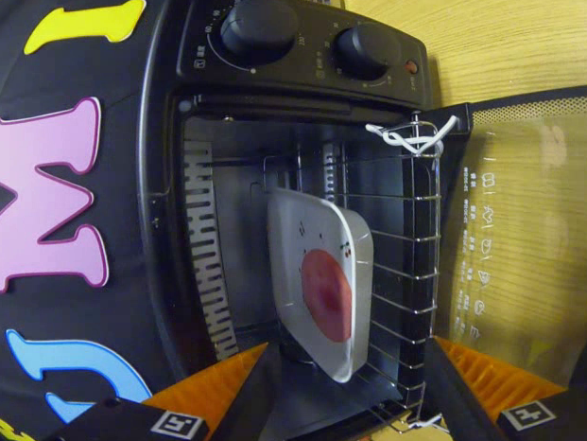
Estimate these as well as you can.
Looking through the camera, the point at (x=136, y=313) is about 0.510 m away.
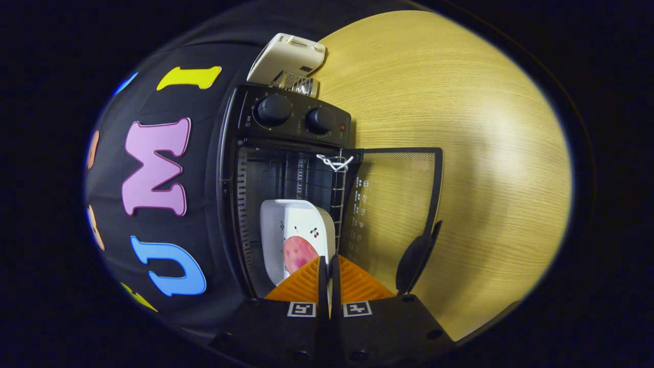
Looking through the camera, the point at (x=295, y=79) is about 0.305 m away.
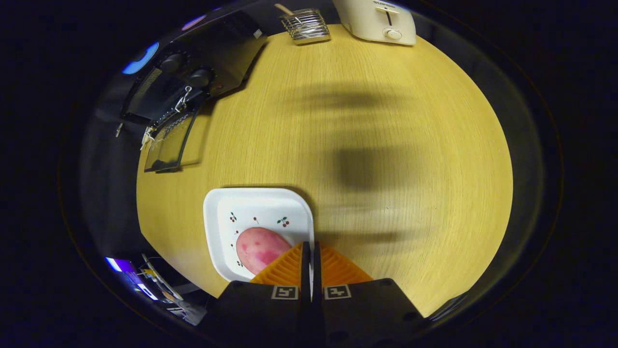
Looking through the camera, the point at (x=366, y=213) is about 0.143 m away.
